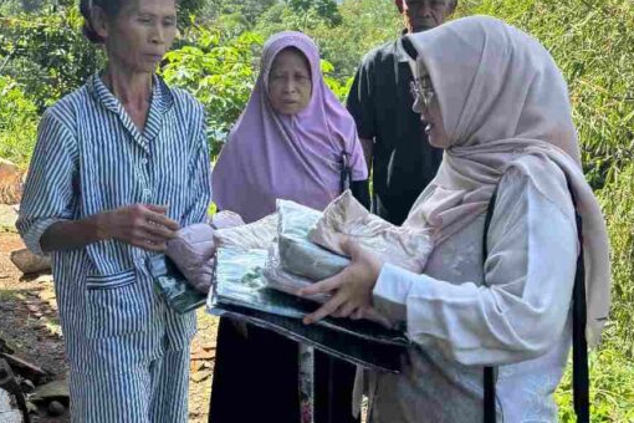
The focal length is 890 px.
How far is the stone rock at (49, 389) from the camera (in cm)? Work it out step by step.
Edges: (30, 395), (69, 393)
True size: about 19.9 cm
Size in the image = sqrt((69 - 30)^2 + (395 - 393)^2) = 39 px
Distance = focal length * true size / size in the image = 890 * 19.9 / 39 = 454.1 cm
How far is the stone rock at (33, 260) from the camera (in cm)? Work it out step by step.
Edges: (12, 262), (50, 258)
True size: about 31.1 cm
Size in the image = sqrt((50 - 12)^2 + (262 - 258)^2) = 38 px
Distance = focal length * true size / size in the image = 890 * 31.1 / 38 = 728.4 cm
